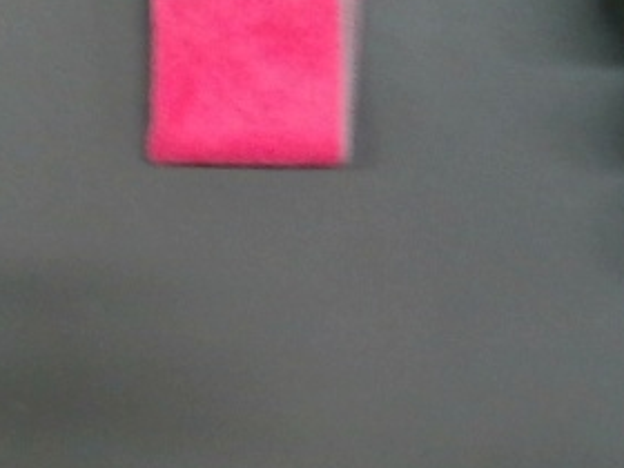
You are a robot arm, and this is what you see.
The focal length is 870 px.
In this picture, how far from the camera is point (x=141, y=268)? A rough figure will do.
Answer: 55 cm.
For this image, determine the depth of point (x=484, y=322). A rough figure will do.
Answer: 57 cm.
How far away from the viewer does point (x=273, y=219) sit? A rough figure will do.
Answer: 55 cm.
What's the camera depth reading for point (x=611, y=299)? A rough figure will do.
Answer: 57 cm.
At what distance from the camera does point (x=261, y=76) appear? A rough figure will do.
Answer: 51 cm.
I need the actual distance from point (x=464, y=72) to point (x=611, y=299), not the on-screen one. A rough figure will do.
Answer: 17 cm.
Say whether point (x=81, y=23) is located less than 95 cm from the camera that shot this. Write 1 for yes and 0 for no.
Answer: 1
